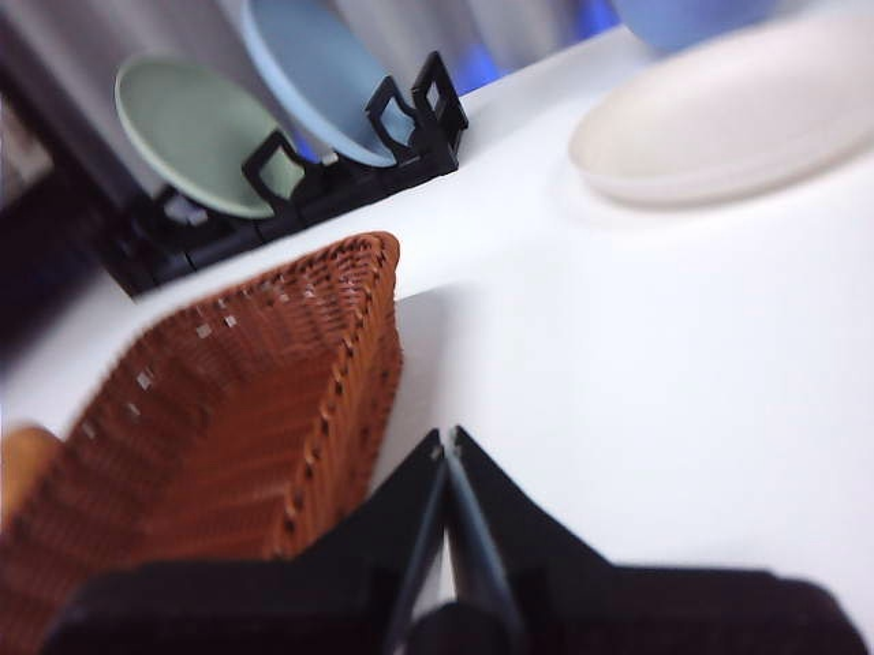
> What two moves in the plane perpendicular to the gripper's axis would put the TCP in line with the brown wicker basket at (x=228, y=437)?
132 mm to the left / 125 mm down
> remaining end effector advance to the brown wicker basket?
about 218 mm
